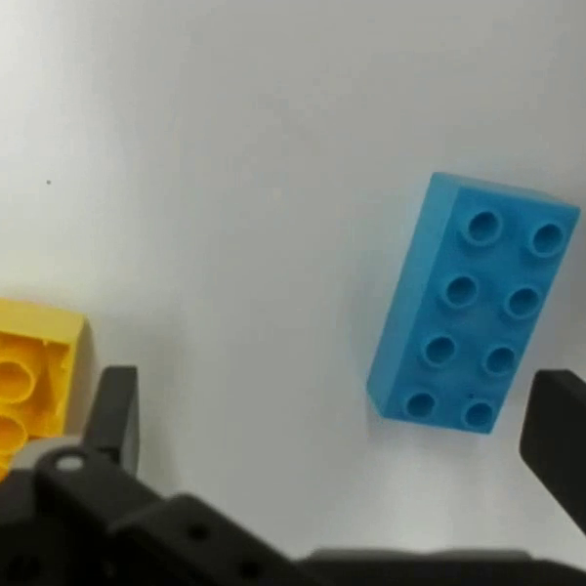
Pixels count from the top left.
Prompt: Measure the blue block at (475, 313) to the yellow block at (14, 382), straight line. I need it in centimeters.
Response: I get 11.9 cm.

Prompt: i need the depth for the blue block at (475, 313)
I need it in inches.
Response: I'd say 6.9 in.

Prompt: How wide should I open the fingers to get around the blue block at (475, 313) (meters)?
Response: roughly 0.034 m

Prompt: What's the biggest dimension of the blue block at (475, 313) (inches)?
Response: About 2.4 in.

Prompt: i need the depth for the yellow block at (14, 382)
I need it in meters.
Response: Approximately 0.190 m.

